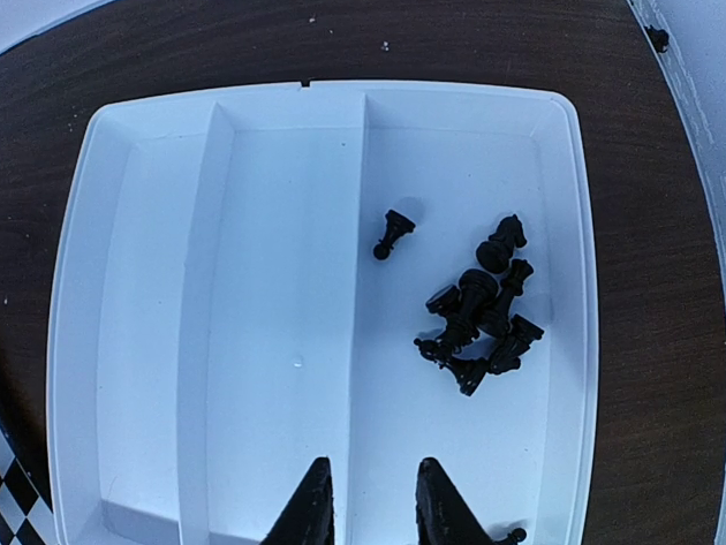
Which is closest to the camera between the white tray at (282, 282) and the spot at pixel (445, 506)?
The spot at pixel (445, 506).
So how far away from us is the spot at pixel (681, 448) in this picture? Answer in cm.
16.8 centimeters.
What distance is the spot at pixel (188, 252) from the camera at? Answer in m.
0.177 meters.
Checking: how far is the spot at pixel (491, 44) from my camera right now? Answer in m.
0.223 meters.
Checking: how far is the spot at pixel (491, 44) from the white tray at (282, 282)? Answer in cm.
20.5 centimeters.
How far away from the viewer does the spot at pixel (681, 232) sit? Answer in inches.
7.5 inches.
